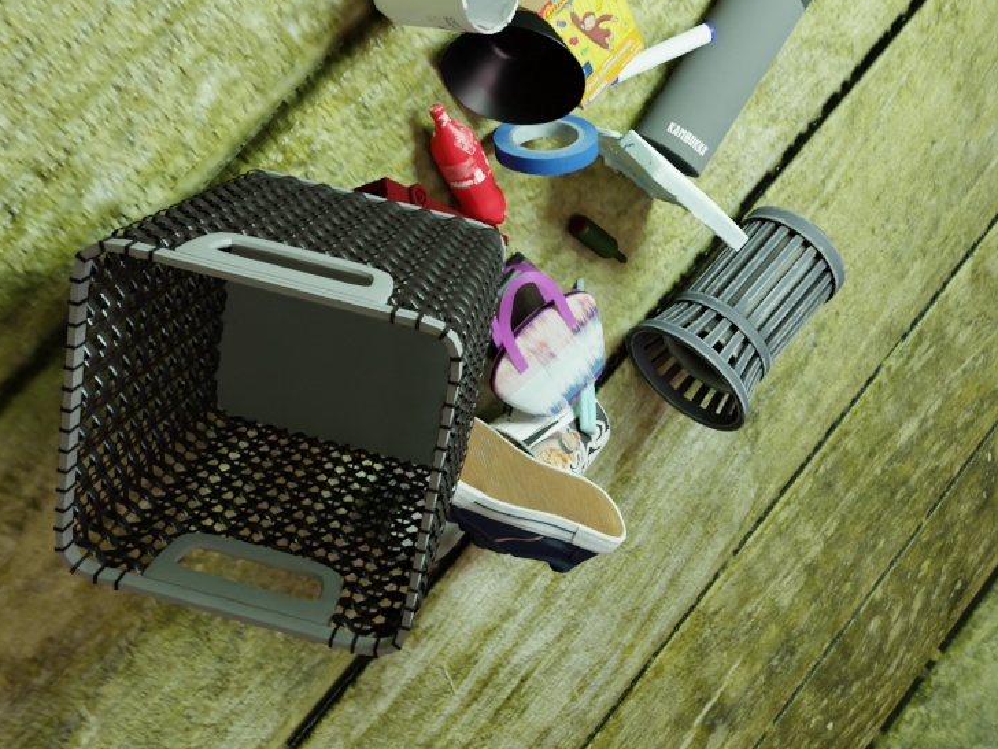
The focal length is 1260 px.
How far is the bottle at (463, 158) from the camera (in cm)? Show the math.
Edges: (432, 105), (497, 227)
True size ≈ 12.4 cm
Apparent size = √((497 − 432)² + (227 − 105)²) = 138 px
Depth = focal length × true size ÷ apparent size = 1260 × 12.4 ÷ 138 = 113.2 cm
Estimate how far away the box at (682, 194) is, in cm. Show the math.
Edges: (598, 129), (739, 248)
True size ≈ 18.3 cm
Apparent size = √((739 − 598)² + (248 − 129)²) = 185 px
Depth = focal length × true size ÷ apparent size = 1260 × 18.3 ÷ 185 = 124.6 cm
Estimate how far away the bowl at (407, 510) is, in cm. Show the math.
Edges: (407, 469), (407, 569)
True size ≈ 10.0 cm
Apparent size = 569 − 469 = 100 px
Depth = focal length × true size ÷ apparent size = 1260 × 10.0 ÷ 100 = 126.0 cm
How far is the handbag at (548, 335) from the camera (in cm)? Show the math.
Edges: (532, 264), (532, 417)
True size ≈ 15.0 cm
Apparent size = 417 − 264 = 153 px
Depth = focal length × true size ÷ apparent size = 1260 × 15.0 ÷ 153 = 123.5 cm
